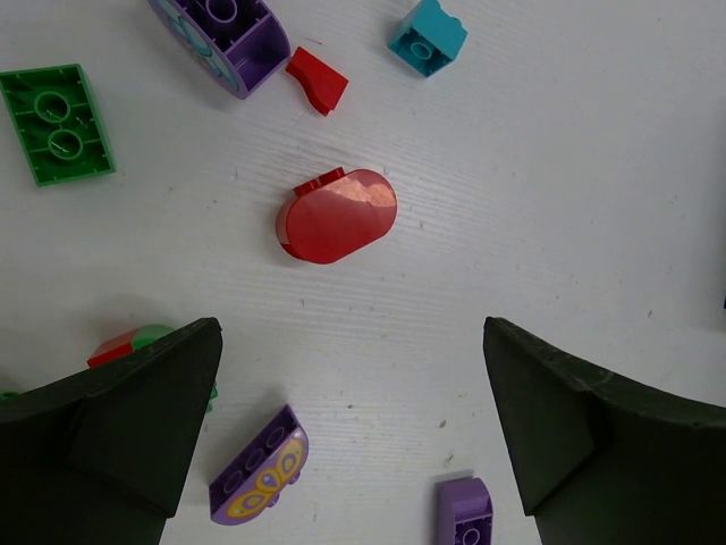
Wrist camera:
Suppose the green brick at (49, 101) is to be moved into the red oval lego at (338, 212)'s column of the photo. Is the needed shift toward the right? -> Yes
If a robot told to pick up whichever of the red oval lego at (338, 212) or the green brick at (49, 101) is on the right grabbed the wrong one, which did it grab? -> The green brick
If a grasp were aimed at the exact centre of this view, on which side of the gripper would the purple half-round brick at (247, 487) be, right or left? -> Left
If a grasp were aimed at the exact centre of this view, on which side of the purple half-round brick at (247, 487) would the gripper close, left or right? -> Right
